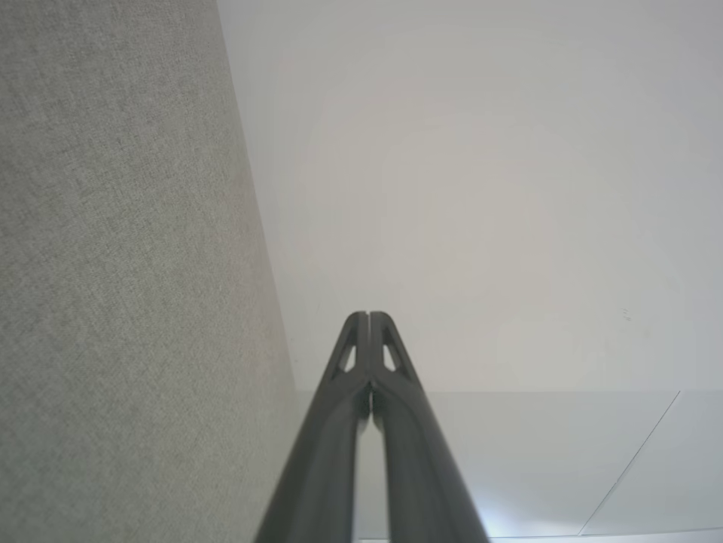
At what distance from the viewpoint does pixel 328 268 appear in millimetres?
641

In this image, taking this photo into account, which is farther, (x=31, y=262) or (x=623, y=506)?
(x=623, y=506)

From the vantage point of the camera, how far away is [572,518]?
95.6cm

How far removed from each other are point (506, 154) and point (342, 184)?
24.0 centimetres

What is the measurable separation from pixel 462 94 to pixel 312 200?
0.265m

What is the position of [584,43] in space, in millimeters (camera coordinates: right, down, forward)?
(262, -268, 408)

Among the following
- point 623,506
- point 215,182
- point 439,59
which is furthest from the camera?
point 623,506

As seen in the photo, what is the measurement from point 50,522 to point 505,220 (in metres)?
0.560

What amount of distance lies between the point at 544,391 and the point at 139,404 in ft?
2.347

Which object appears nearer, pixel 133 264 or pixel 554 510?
pixel 133 264

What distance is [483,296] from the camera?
62.6cm

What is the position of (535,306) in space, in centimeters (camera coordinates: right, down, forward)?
(29.1, 5.9, 61.0)

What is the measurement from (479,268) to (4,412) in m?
0.571

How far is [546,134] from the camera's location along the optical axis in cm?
47.3

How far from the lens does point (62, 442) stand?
0.155m

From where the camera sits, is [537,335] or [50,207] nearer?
[50,207]

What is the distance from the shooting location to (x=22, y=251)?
0.136 metres

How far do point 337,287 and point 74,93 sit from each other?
1.706 feet

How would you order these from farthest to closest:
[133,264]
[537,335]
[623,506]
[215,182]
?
[623,506], [537,335], [215,182], [133,264]

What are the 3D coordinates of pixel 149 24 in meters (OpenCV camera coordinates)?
(-0.122, -0.142, 0.207)

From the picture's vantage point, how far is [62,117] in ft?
0.494

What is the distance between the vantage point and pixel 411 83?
1.553ft

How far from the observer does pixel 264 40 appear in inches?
18.35
